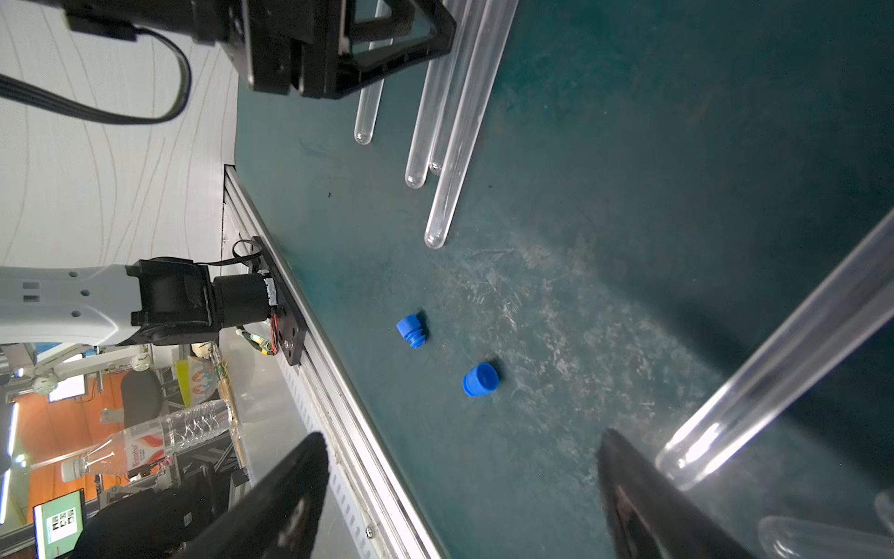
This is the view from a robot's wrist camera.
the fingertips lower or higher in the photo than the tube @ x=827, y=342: lower
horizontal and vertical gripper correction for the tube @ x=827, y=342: 4.5 inches right and 1.0 inches up
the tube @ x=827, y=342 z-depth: 3.9 inches
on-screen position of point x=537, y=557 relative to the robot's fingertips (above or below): below
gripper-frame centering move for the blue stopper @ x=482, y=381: 0.5 inches right and 1.7 inches down
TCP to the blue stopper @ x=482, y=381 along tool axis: 2.8 inches
